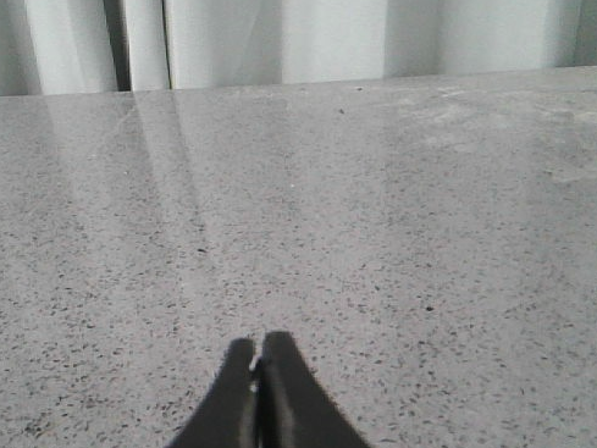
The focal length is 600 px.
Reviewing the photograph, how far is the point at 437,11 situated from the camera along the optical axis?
0.624 metres

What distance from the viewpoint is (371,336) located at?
10.13 inches

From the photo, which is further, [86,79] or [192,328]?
[86,79]

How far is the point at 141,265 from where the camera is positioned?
31.6 centimetres

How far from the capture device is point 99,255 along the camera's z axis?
32.7cm

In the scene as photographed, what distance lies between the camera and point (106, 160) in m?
0.464

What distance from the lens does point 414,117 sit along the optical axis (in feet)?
1.697

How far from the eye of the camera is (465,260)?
0.309m

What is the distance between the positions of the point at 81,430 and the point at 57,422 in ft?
0.036

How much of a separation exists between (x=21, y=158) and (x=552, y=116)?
1.412ft

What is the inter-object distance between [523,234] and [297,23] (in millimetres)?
386

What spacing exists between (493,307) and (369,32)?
416 mm

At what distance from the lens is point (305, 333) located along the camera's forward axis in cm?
25.9

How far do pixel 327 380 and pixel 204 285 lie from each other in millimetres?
90

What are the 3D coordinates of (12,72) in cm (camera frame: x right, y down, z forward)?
(-32.7, -17.3, 67.1)

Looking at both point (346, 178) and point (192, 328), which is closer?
point (192, 328)

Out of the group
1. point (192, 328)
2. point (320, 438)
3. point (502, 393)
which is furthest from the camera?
point (192, 328)

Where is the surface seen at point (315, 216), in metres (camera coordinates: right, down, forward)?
(0.010, -0.004, 0.359)

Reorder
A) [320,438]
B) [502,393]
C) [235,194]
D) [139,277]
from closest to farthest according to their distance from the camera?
[320,438], [502,393], [139,277], [235,194]

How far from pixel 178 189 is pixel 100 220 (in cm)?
6.0

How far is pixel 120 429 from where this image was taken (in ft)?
0.704

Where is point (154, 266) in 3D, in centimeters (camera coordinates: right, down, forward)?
(-7.6, 2.3, 31.4)

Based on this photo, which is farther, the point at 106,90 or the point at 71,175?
the point at 106,90
